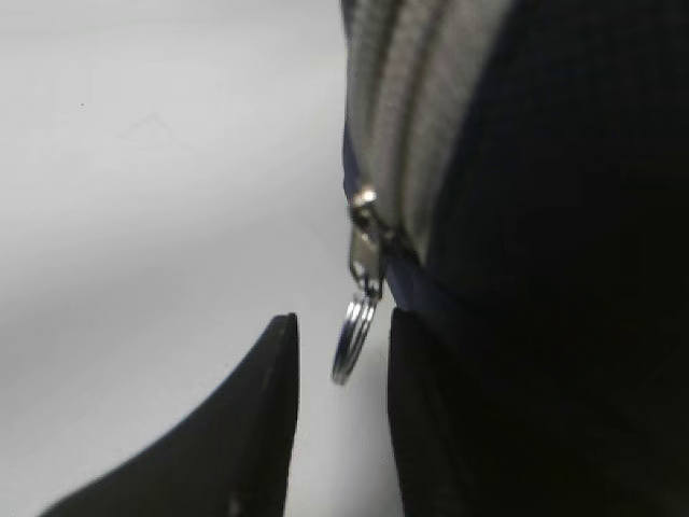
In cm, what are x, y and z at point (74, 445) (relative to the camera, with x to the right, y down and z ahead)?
(-9.2, 7.0, 18.0)

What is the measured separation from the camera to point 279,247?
209 mm

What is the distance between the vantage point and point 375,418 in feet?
0.588

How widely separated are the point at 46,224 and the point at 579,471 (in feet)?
0.721

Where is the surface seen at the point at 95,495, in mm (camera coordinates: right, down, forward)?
(-28, 29, 59)

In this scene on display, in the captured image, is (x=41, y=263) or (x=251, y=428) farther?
(x=41, y=263)

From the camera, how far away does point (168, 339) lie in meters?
0.195

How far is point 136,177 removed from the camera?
0.228m

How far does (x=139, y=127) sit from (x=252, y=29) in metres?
0.076

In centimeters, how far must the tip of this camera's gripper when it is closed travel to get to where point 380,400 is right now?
6.8

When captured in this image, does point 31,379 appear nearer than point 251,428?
No

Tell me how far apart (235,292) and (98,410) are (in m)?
0.061

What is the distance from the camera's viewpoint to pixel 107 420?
0.183 metres

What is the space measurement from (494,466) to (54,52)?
286 millimetres

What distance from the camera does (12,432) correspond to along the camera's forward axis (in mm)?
183

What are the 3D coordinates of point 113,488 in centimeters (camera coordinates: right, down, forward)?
(-2.7, 2.8, 6.1)

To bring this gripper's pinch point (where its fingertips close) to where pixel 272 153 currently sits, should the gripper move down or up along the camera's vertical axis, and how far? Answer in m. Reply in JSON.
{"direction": "up", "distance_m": 0.063}

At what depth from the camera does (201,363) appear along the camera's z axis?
0.624 feet

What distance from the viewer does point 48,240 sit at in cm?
21.6

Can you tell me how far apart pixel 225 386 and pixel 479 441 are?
0.041 m

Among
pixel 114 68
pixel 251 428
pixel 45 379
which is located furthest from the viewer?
pixel 114 68

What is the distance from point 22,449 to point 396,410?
0.146 meters

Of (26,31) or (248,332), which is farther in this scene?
(26,31)

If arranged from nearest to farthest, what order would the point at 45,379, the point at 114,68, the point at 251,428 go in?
the point at 251,428, the point at 45,379, the point at 114,68

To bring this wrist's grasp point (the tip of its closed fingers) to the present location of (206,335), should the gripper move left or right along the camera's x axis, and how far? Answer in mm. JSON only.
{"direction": "left", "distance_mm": 51}

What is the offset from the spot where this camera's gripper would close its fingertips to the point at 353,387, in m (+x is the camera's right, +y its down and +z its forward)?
(0.004, 0.026, 0.063)

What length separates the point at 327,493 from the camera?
171 mm
